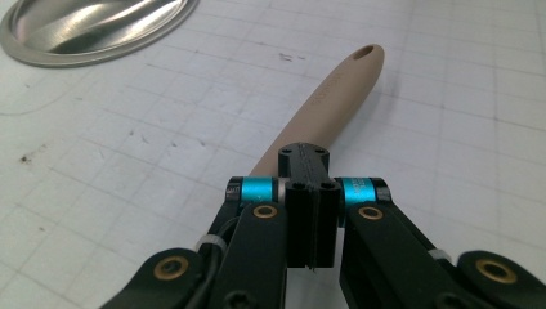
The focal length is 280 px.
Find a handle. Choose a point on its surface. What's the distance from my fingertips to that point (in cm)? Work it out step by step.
Where the fingertips would meet: pixel (297, 172), depth ~ 11.4 cm
Handle: pixel (316, 125), depth ~ 10.9 cm
Ahead = object depth - fingertip depth = 10.9 - 11.4 = -0.5 cm
Right of the fingertips ~ 0.7 cm
Down from the fingertips ~ -1.9 cm
Straight-line distance = sqrt(ahead**2 + right**2 + down**2) = sqrt((-0.5)**2 + 0.7**2 + (-1.9)**2) = 2.1 cm
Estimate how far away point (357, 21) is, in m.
0.182
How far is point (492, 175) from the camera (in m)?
0.117
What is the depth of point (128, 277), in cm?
10.4
